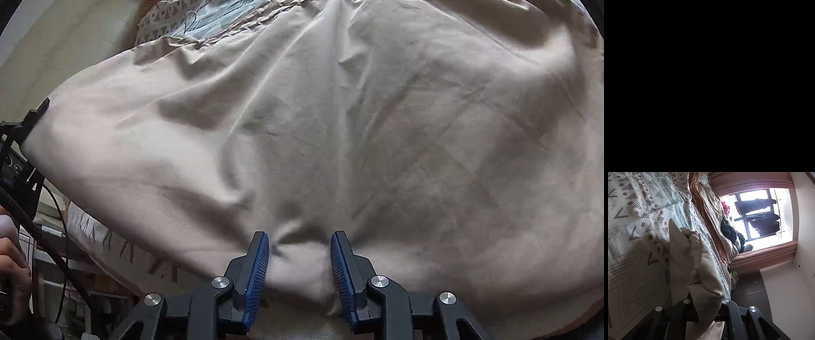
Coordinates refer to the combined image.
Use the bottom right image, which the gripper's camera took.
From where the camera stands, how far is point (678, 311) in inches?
2.37

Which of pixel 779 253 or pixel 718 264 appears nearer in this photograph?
pixel 718 264

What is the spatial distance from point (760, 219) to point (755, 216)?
189 mm

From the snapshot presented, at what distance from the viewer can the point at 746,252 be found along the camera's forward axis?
1.879 meters

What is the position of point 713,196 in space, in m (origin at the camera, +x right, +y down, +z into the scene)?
(0.035, -0.795, 1.029)

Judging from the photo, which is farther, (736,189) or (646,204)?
(736,189)

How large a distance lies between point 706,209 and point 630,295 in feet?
2.869

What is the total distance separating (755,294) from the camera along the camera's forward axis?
5.520 feet

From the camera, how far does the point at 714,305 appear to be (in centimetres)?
6.6

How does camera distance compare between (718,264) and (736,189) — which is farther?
(736,189)

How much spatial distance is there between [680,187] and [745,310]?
690 mm

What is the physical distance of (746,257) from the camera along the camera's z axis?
5.785 feet

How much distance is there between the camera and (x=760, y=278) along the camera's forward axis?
1905mm

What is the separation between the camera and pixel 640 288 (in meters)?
0.143

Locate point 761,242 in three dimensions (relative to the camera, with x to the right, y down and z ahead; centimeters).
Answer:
(144.0, -40.9, 232.3)

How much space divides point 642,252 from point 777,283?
2298 millimetres

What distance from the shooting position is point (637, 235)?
16.2 centimetres
